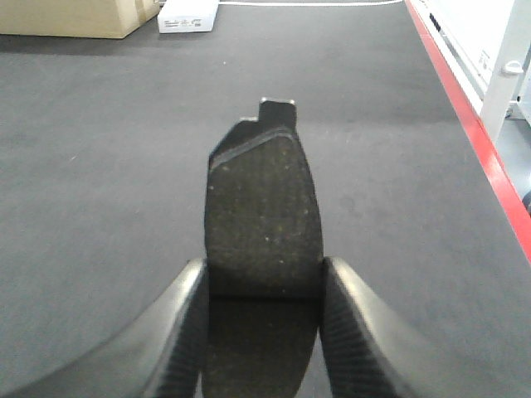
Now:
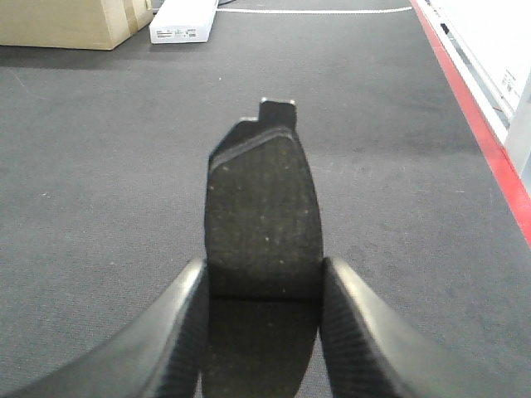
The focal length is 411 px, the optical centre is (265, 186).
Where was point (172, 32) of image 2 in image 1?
[179, 22]
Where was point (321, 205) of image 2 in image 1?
[317, 164]
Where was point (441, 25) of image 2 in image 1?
[429, 15]
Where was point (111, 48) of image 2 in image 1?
[123, 37]
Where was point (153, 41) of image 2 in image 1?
[161, 30]
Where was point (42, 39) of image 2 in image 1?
[58, 28]
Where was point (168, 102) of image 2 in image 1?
[178, 83]
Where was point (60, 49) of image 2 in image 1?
[75, 38]
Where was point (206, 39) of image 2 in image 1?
[210, 28]
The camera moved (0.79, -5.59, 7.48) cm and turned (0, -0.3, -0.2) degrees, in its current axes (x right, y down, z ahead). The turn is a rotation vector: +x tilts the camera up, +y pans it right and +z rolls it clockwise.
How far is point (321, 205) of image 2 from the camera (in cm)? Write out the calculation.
Match in image 1: (317, 164)
Lens distortion: small
With the camera's turn undone = (317, 164) rotated by (0, 0.3, 0.2) degrees = (319, 164)
Parallax in y = 164 - 205 = -41 px
Pixels from centre = 164 - 186 = -22 px
Depth = (focal length × move down - pixels from centre × move ahead) / parallax = (411 × (-5.59) - (-22) × 7.48) / (-41) = (-2297.49 - (-164.56)) / (-41) = -2132.93 / (-41) = 52.0 cm
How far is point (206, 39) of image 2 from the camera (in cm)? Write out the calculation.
Match in image 1: (210, 28)
Lens distortion: small
With the camera's turn undone = (210, 28) rotated by (0, 0.3, 0.2) degrees = (213, 28)
Parallax in y = 28 - 39 = -11 px
Pixels from centre = 28 - 186 = -158 px
Depth = (focal length × move down - pixels from centre × move ahead) / parallax = (411 × (-5.59) - (-158) × 7.48) / (-11) = (-2297.49 - (-1181.84)) / (-11) = -1115.65 / (-11) = 101.4 cm
